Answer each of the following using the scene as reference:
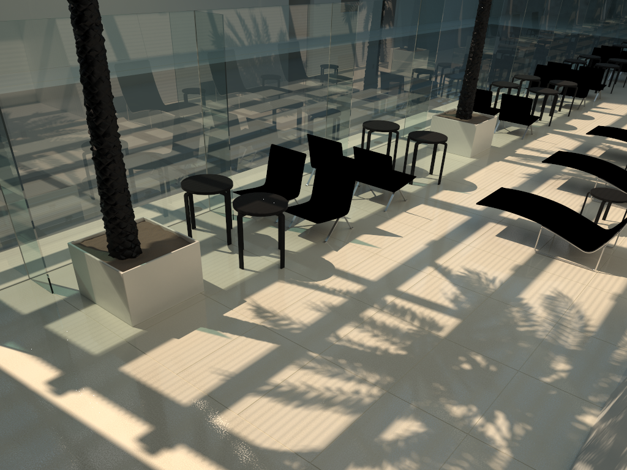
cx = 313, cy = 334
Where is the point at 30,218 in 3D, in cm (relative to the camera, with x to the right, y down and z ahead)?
(-297, -122, 562)

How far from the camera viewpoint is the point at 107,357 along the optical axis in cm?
523

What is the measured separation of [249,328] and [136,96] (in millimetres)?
3304

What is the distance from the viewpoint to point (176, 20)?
6.53m

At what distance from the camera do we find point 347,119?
925cm

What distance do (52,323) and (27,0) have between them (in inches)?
585

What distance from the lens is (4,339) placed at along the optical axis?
5.40 m

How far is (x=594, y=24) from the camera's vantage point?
709 inches

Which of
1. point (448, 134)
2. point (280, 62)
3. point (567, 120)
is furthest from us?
point (567, 120)

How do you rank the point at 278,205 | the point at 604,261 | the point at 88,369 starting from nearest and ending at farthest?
the point at 88,369 < the point at 278,205 < the point at 604,261

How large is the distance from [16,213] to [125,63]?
2180 mm

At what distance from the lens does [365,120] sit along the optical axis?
10464 mm

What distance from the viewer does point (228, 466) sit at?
165 inches

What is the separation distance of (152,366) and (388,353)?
2.35 m

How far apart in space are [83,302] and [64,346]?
83cm

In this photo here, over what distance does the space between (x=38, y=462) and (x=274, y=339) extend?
8.00 feet

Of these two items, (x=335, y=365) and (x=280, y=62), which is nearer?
(x=335, y=365)

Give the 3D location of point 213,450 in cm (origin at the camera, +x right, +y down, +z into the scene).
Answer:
(-81, 94, 432)

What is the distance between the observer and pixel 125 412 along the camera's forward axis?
182 inches

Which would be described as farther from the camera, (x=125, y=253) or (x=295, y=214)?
(x=295, y=214)

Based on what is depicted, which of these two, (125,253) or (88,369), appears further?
(125,253)

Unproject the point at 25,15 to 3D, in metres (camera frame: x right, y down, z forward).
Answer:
(-8.42, -9.32, 15.60)

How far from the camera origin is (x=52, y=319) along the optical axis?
572cm
